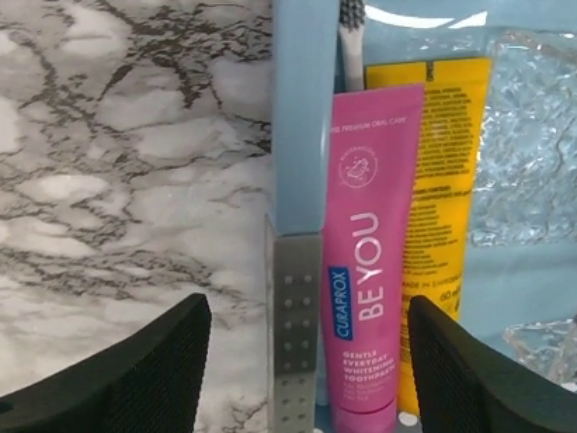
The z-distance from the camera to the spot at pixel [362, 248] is 0.185 meters.
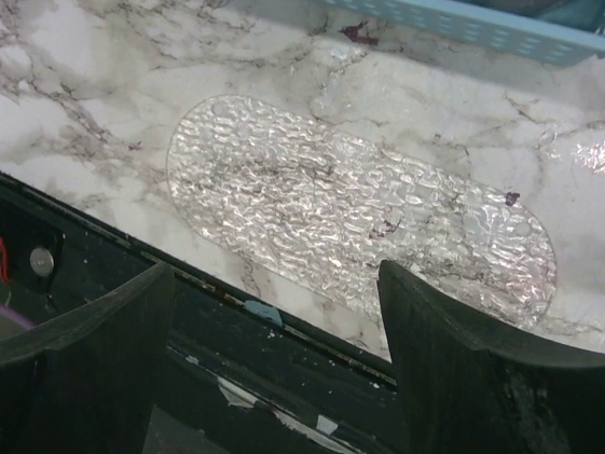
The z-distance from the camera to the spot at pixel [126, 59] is 0.343 meters.
